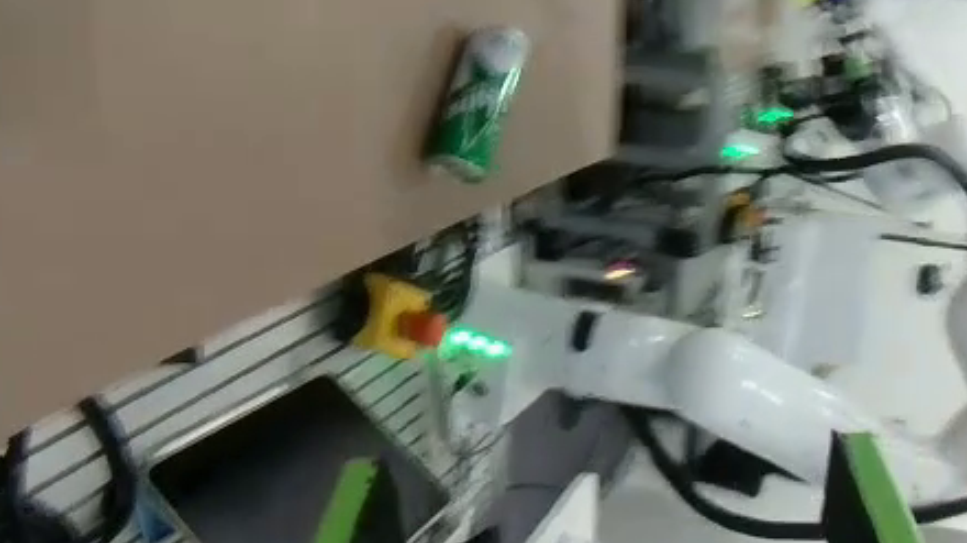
Report the longest visible dimension of the green can. 13.2 centimetres
Does a 2 centimetres opening suffice to grasp the green can across its width? Write 1 for yes and 0 for no. 0
